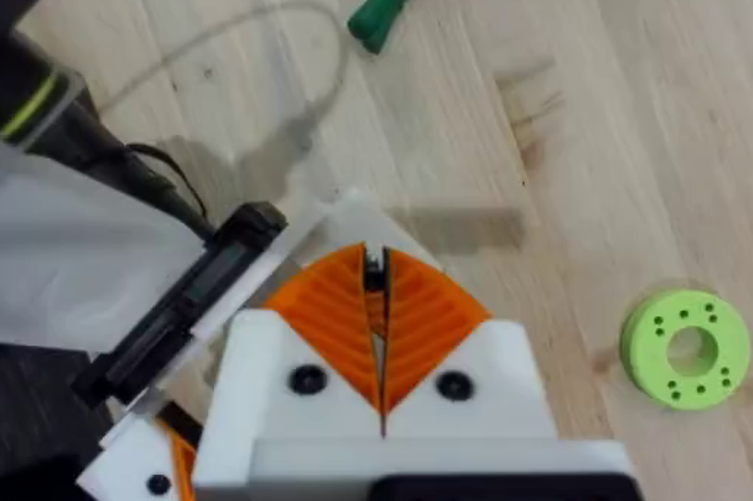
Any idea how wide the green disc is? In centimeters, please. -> 9.1 centimeters
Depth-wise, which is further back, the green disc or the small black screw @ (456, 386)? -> the green disc
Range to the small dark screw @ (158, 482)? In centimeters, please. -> 22.8 centimeters
